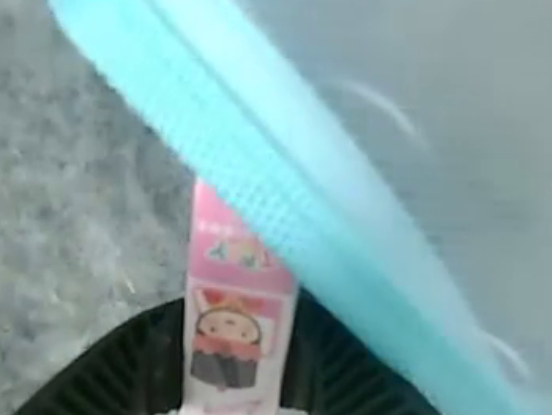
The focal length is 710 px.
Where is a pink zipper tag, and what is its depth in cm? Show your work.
Location: (237, 259)
Edge pixels: (184, 326), (291, 334)
Size in pixels = sqrt((291 - 184)^2 + (334 - 326)^2) = 107 px
True size ≈ 1.7 cm
Distance from the camera = focal length * true size / size in pixels = 710 * 1.7 / 107 = 11.3 cm
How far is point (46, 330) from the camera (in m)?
0.132
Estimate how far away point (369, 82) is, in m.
0.114
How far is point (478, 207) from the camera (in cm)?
12.1
